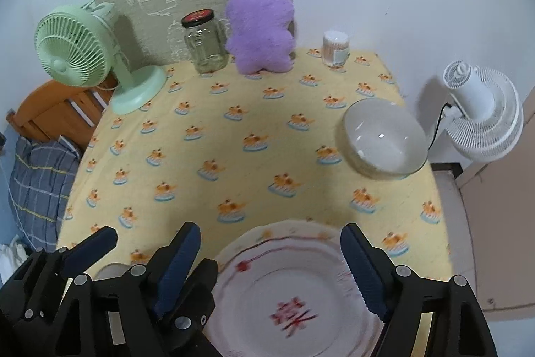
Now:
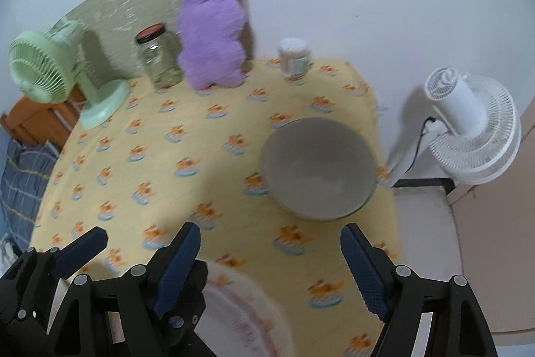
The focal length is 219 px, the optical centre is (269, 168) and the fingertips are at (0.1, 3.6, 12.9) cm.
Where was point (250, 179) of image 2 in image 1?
[320, 151]
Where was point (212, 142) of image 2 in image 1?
[276, 120]
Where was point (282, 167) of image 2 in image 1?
[348, 140]
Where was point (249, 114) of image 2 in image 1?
[304, 96]
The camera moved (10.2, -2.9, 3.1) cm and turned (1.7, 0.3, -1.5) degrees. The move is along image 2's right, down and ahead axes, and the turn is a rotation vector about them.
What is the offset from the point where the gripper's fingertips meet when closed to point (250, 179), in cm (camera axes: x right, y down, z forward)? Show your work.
Same point in image 1: (320, 151)
Lens distortion: small
Corrected for the turn = (320, 151) rotated by (-1.7, -0.3, 1.5) degrees = (319, 159)
Parallax in x = 319 - 250 = 69 px
Pixels from centre = 319 - 269 = 50 px
Depth = (focal length × move right - pixels from centre × move ahead) / parallax = (219 × 10.2 - 50 × 3.1) / 69 = (2233.8 - 155) / 69 = 2078.8 / 69 = 30.1 cm
Right of the camera = (x - centre x) × depth / focal length = (250 - 269) × 30.1 / 219 = -2.6 cm
Down from the camera = (y - centre y) × depth / focal length = (179 - 168) × 30.1 / 219 = 1.5 cm
From the fingertips = (right, down, depth) - fingertips = (-2.6, 1.5, 30.1) - (0.1, 3.6, 12.9) = (-2.7, -2.1, 17.2) cm
Between the fingers? no
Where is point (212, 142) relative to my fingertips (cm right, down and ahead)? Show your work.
Same point in image 1: (276, 120)
Lens distortion: small
Corrected for the turn = (276, 120) rotated by (-1.7, -0.3, 1.5) degrees = (276, 127)
Parallax in x = 276 - 212 = 64 px
Pixels from centre = 276 - 269 = 7 px
Depth = (focal length × move right - pixels from centre × move ahead) / parallax = (219 × 10.2 - 7 × 3.1) / 64 = (2233.8 - 21.7) / 64 = 2212.1 / 64 = 34.6 cm
Right of the camera ≈ -9.3 cm
Down from the camera ≈ -4.2 cm
From the fingertips = (right, down, depth) - fingertips = (-9.3, -4.2, 34.6) - (0.1, 3.6, 12.9) = (-9.4, -7.8, 21.7) cm
Between the fingers? no
